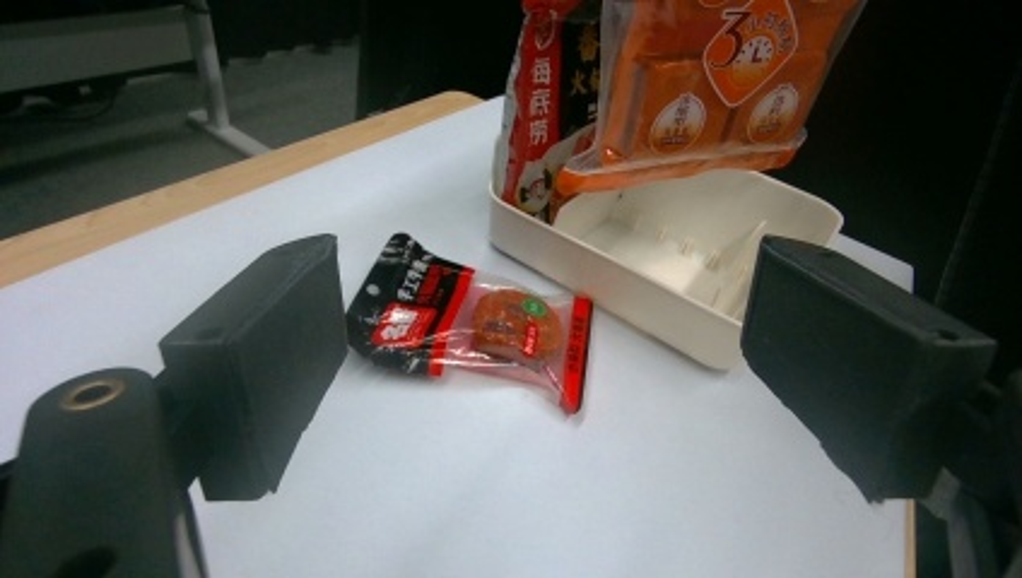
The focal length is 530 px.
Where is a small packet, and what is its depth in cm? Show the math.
Pixel: (437, 316)
Endpoints: (363, 289), (583, 367)
Span in the image = √((583 - 363)² + (367 - 289)²) = 233 px
Physical span ≈ 15.1 cm
Distance = focal length · physical span / span in the image = 530 · 15.1 / 233 = 34.3 cm
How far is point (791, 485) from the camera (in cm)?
30.2
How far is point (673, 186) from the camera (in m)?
0.445
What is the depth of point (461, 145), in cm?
56.2
